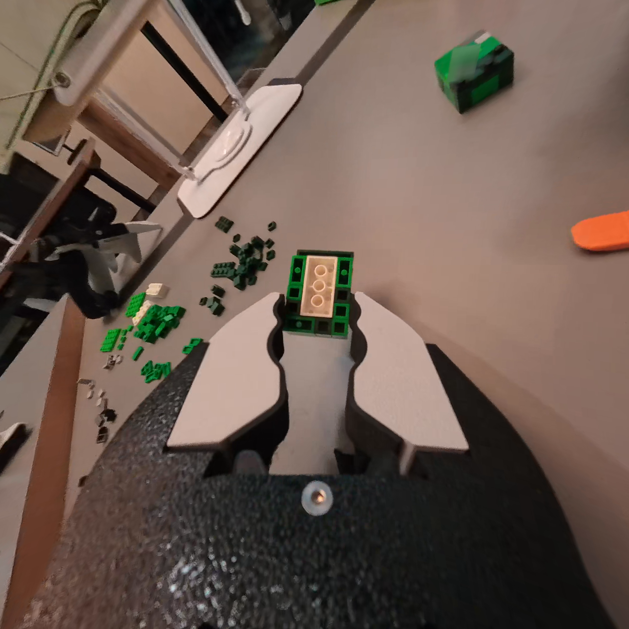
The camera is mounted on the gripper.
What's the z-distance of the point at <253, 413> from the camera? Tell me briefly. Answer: About 0.069 meters from the camera.
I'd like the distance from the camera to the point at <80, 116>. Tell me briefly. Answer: Maybe 1.693 meters.
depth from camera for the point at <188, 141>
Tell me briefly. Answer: Estimated at 3.137 meters.
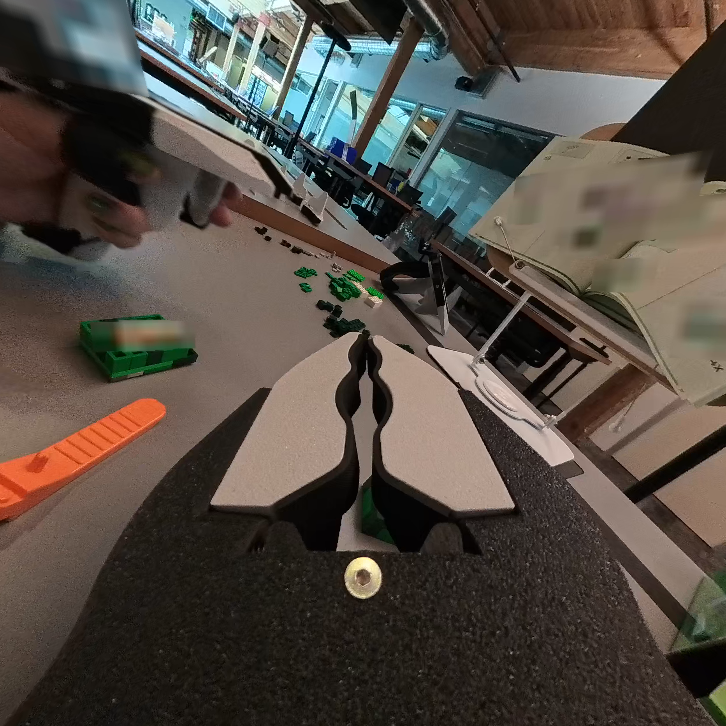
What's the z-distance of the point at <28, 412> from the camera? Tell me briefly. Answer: About 0.136 meters from the camera.
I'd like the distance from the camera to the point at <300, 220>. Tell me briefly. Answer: Maybe 0.571 meters.
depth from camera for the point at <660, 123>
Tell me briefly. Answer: Estimated at 0.373 meters.
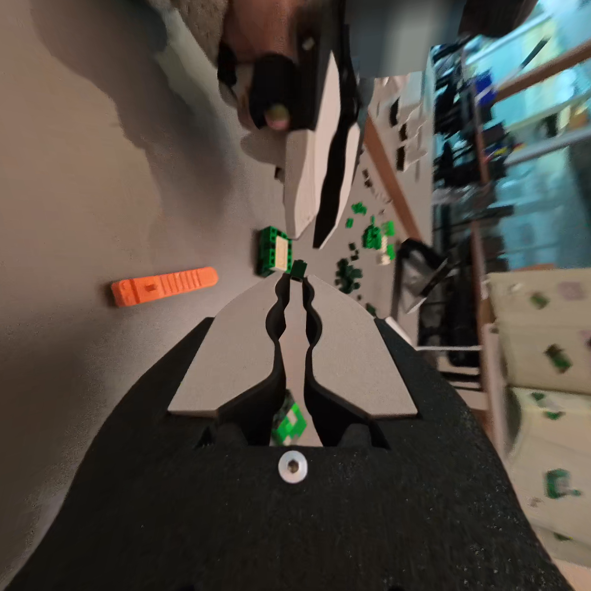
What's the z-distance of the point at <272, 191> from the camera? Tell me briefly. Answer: About 0.274 meters from the camera.
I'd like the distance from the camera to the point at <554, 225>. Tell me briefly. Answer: Maybe 3.809 meters.
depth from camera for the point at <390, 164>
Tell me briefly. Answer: Estimated at 0.520 meters.
